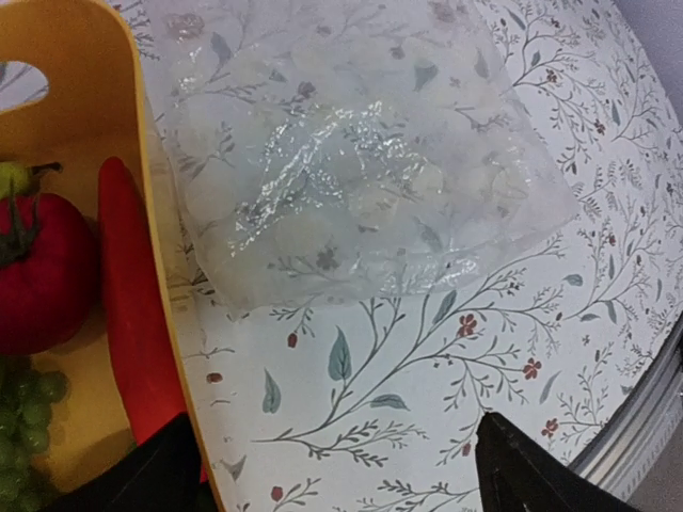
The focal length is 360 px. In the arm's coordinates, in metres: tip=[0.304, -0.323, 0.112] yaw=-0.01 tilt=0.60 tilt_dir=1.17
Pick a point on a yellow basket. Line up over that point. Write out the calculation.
Yellow basket: at (89, 120)
Where the gripper would land: (291, 361)
Gap right in the image ≈ -0.108 m
Gap up in the image ≈ 0.121 m
Image right, in the arm's axes = (cos(yaw), sin(yaw)) = (cos(-0.01), sin(-0.01)) = (1.000, -0.010)
Image up, in the arm's axes = (-sin(yaw), cos(yaw)) = (0.010, 1.000)
Move = gap right × image right + gap up × image up = -0.108 × (1.000, -0.010) + 0.121 × (0.010, 1.000) = (-0.107, 0.122) m
New position = tip + move = (0.304, -0.323) + (-0.107, 0.122) = (0.197, -0.201) m
Distance to move = √((-0.107)² + 0.122²) = 0.162 m
Lined up already (within 0.02 m)? 0.162 ≥ 0.02, so no
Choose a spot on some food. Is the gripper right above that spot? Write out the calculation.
Food: at (36, 304)
Where the gripper would land: (291, 361)
Gap right in the image ≈ -0.116 m
Gap up in the image ≈ 0.033 m
Image right, in the arm's axes = (cos(yaw), sin(yaw)) = (cos(-0.01), sin(-0.01)) = (1.000, -0.010)
Image up, in the arm's axes = (-sin(yaw), cos(yaw)) = (0.010, 1.000)
Move = gap right × image right + gap up × image up = -0.116 × (1.000, -0.010) + 0.033 × (0.010, 1.000) = (-0.116, 0.034) m
New position = tip + move = (0.304, -0.323) + (-0.116, 0.034) = (0.188, -0.289) m
Distance to move = √((-0.116)² + 0.034²) = 0.121 m
Lined up (within 0.02 m)? 0.121 ≥ 0.02, so no
